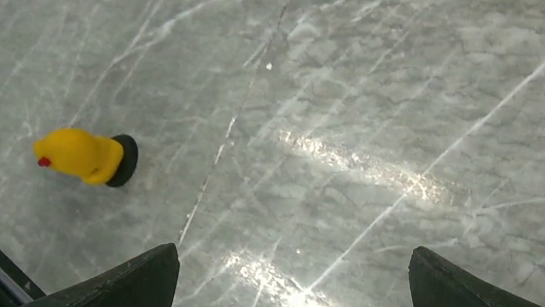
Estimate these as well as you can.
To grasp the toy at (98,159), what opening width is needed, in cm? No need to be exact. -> 4 cm, roughly.
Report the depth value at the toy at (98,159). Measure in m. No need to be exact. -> Roughly 0.32 m.
